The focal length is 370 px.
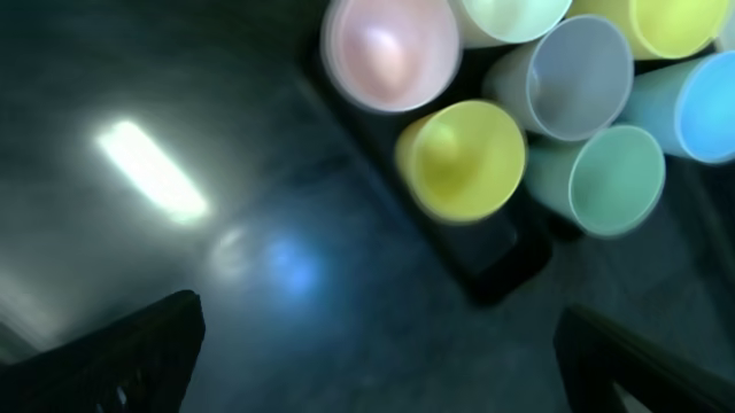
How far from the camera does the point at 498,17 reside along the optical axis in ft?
0.800

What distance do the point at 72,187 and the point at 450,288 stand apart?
332mm

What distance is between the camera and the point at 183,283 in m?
0.312

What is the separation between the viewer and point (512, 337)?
385 mm

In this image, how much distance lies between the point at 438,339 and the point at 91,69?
374 mm

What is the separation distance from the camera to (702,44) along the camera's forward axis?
262 millimetres

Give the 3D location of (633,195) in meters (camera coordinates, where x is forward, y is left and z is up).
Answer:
(0.285, -0.212, 0.009)

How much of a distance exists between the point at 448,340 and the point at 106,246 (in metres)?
0.318

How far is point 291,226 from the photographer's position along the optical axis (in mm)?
322

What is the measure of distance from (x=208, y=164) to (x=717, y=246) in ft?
1.741

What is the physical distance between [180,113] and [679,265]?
52.2 centimetres

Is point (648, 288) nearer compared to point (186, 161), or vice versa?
point (186, 161)

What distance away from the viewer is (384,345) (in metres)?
0.357

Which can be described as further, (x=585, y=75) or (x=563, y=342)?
(x=585, y=75)

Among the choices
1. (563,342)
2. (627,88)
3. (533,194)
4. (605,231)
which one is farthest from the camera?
(533,194)

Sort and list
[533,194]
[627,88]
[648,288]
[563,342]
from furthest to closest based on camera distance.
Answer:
1. [648,288]
2. [533,194]
3. [627,88]
4. [563,342]

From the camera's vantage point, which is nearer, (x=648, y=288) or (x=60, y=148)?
(x=60, y=148)

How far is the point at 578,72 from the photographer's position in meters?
0.275

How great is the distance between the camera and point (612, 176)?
296 mm

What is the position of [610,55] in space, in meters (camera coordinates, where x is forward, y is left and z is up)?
(0.256, -0.174, 0.106)

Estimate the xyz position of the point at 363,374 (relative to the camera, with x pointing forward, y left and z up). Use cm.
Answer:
(35.8, -0.4, -16.1)

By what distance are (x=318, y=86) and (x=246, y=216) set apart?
0.124 metres

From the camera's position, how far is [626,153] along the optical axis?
280 mm
